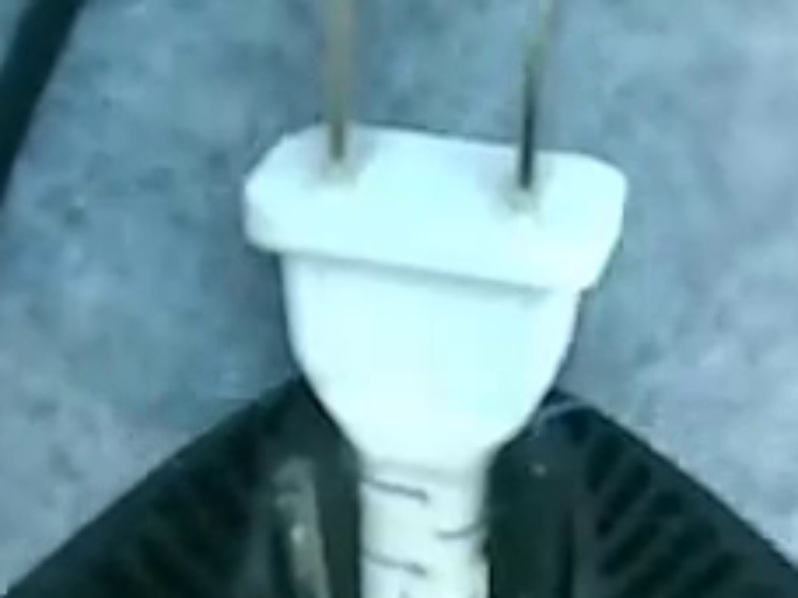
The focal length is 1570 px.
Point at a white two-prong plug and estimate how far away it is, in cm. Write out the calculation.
Location: (439, 253)
Edges: (280, 266), (560, 366)
Apparent size = sqrt((560 - 280)^2 + (366 - 266)^2) = 297 px
Physical size: about 2.0 cm
Depth = focal length * physical size / apparent size = 1570 * 2.0 / 297 = 10.6 cm
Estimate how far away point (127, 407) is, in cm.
12.1
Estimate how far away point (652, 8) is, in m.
0.111
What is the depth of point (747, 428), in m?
0.123
